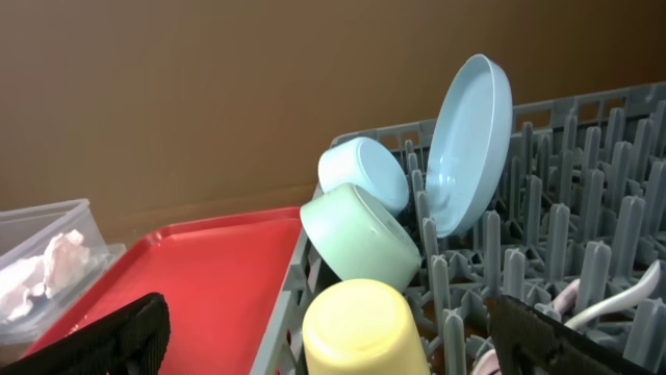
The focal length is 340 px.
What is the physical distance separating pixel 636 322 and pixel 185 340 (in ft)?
1.24

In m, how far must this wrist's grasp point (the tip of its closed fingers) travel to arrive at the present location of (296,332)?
0.14

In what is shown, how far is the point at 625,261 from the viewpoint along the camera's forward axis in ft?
0.93

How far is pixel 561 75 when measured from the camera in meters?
0.54

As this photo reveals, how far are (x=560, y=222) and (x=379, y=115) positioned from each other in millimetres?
364

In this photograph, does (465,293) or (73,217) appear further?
(73,217)

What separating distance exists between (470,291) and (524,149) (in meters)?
0.24

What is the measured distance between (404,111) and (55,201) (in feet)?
2.42

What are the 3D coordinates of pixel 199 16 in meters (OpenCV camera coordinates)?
(-0.209, -0.273, 0.537)

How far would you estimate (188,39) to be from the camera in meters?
0.55

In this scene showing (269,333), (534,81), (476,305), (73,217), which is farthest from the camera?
(534,81)

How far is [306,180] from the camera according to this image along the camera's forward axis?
25.63 inches

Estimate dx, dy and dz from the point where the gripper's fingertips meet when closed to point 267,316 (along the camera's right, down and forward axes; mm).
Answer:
(-65, 101, 259)

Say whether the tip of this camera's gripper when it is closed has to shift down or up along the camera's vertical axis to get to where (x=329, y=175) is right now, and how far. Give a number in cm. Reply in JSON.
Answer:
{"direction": "up", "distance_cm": 4.7}

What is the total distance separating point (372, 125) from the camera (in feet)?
1.96

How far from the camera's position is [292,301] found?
0.23 meters

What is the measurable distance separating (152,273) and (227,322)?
0.604 feet

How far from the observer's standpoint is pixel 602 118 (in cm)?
48.1

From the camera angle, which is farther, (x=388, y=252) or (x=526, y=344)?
(x=388, y=252)

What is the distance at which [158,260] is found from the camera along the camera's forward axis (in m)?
0.50

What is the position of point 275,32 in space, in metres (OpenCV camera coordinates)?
(-0.088, -0.247, 0.542)

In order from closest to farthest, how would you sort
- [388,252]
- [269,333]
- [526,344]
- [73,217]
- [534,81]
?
[526,344] → [269,333] → [388,252] → [73,217] → [534,81]

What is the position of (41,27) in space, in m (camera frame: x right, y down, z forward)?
(-0.481, -0.265, 0.558)

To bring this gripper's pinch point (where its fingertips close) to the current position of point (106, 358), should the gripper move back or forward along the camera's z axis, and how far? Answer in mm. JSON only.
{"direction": "back", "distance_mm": 25}

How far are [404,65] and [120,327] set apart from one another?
1.824 feet

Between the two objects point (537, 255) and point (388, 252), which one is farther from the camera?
point (537, 255)

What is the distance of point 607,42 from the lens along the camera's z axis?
51.8 cm
